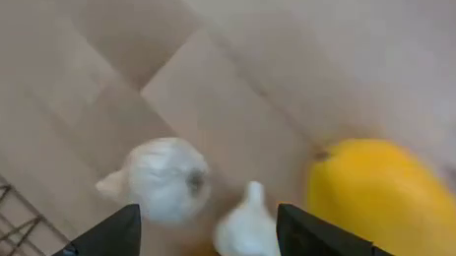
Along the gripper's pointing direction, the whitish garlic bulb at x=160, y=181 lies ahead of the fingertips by 3 centimetres.
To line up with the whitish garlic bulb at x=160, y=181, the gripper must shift left.
